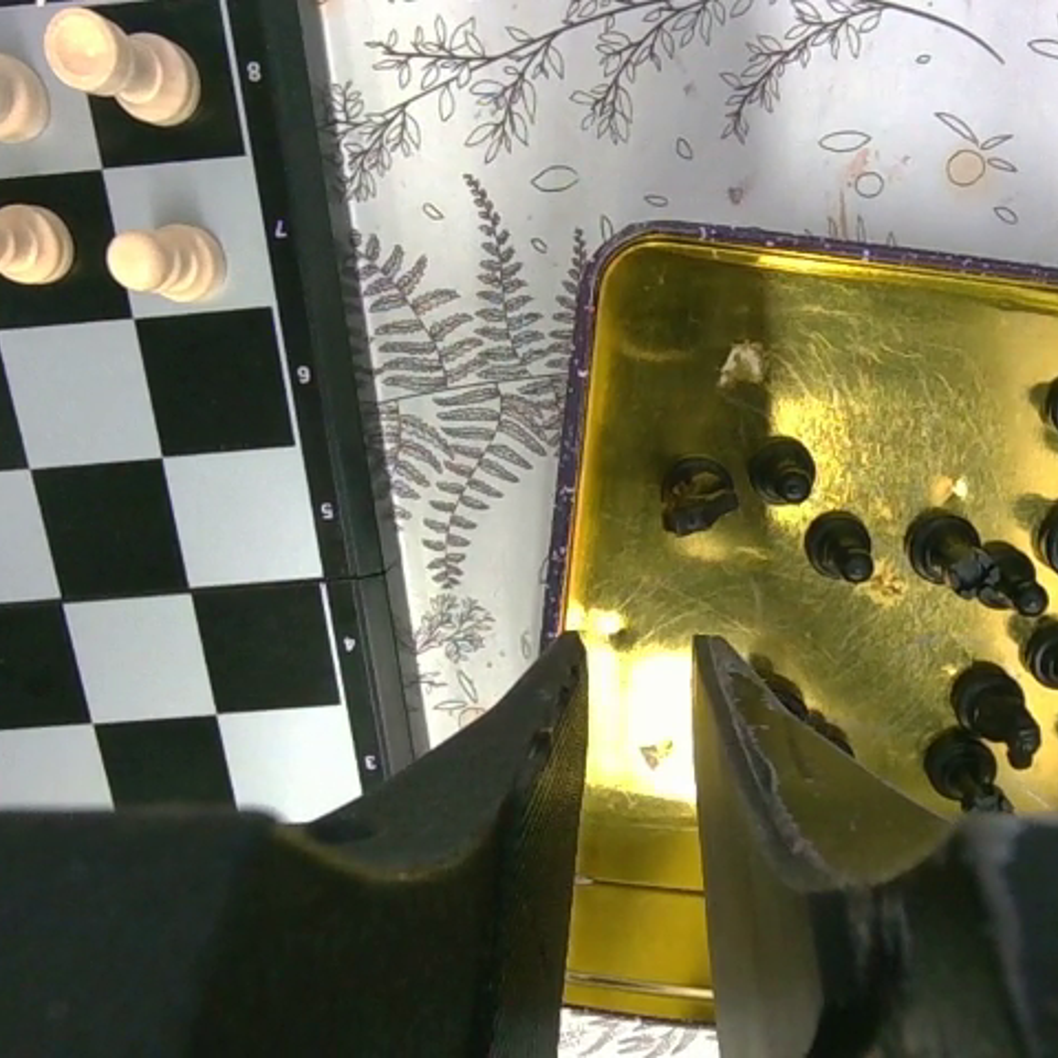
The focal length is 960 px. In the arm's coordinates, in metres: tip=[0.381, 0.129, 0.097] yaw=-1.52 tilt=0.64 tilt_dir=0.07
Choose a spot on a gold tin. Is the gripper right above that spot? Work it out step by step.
Gold tin: pixel (873, 351)
Spot straight below the gripper: (649, 529)
Gap right in the image ≈ 0.053 m
Gap up in the image ≈ 0.043 m
Image right, in the arm's axes = (cos(yaw), sin(yaw)) = (cos(-1.52), sin(-1.52)) = (0.051, -0.999)
Image up, in the arm's axes = (-sin(yaw), cos(yaw)) = (0.999, 0.051)
Move = gap right * image right + gap up * image up = 0.053 * (0.051, -0.999) + 0.043 * (0.999, 0.051) = (0.046, -0.051) m
Target = tip + move = (0.381, 0.129) + (0.046, -0.051) = (0.427, 0.078) m
Length of the move = sqrt(0.046^2 + (-0.051)^2) = 0.069 m
Lined up (within 0.02 m)? 0.069 >= 0.02, so no
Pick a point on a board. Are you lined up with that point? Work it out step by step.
Board: pixel (49, 596)
Spot straight below the gripper: (649, 529)
Gap right in the image ≈ -0.145 m
Gap up in the image ≈ -0.013 m
Image right, in the arm's axes = (cos(yaw), sin(yaw)) = (cos(-1.52), sin(-1.52)) = (0.051, -0.999)
Image up, in the arm's axes = (-sin(yaw), cos(yaw)) = (0.999, 0.051)
Move = gap right * image right + gap up * image up = -0.145 * (0.051, -0.999) + (-0.013) * (0.999, 0.051) = (-0.020, 0.144) m
Target = tip + move = (0.381, 0.129) + (-0.020, 0.144) = (0.361, 0.273) m
Length of the move = sqrt((-0.020)^2 + 0.144^2) = 0.145 m
Lined up (within 0.02 m)? 0.145 >= 0.02, so no
